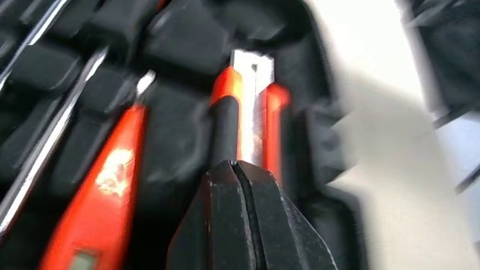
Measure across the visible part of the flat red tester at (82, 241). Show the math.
True size: about 1.8 cm
Endpoints: (55, 230), (124, 259)
Size in the image = sqrt((124 - 55)^2 + (259 - 230)^2) = 75 px
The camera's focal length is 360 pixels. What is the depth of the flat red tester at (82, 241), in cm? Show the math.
Depth = focal length * true size / size in the image = 360 * 1.8 / 75 = 8.6 cm
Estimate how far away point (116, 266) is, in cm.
8.5
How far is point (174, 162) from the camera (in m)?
0.105
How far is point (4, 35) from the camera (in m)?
0.116
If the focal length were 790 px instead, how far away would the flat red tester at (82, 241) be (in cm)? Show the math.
Depth = focal length * true size / size in the image = 790 * 1.8 / 75 = 19.0 cm
